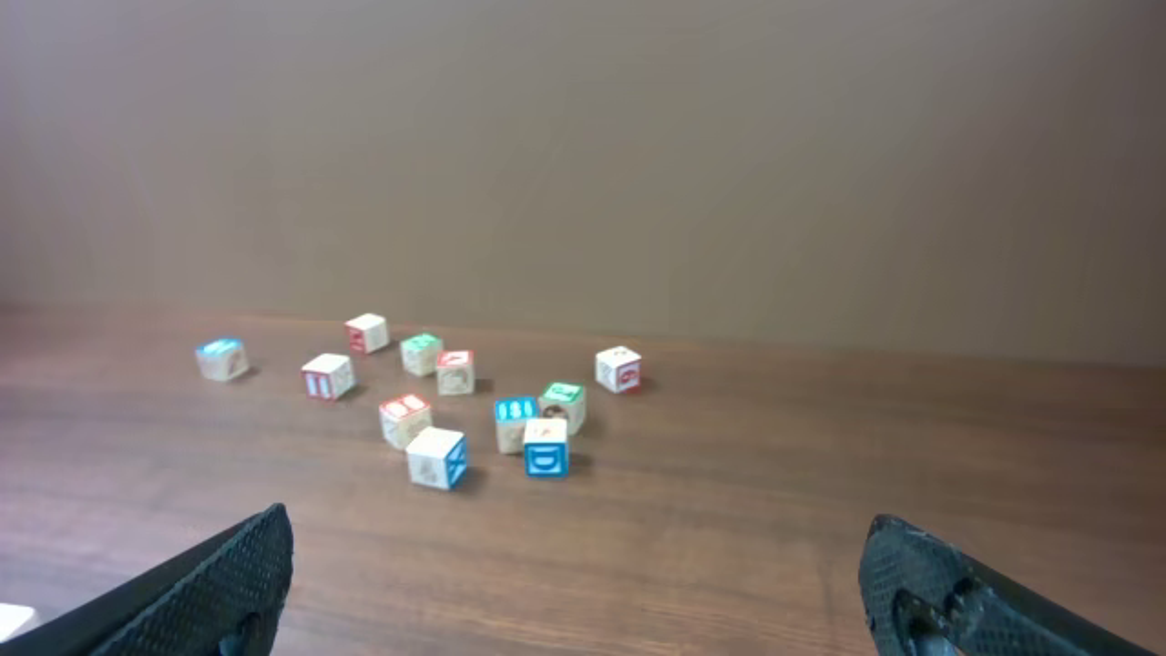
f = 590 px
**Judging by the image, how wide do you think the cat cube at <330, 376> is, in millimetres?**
Roughly 43 millimetres.

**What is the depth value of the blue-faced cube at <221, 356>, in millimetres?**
Its depth is about 563 millimetres.

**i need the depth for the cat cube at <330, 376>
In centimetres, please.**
52.5 centimetres.

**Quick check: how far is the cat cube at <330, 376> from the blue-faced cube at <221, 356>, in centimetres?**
Just about 12.9 centimetres.

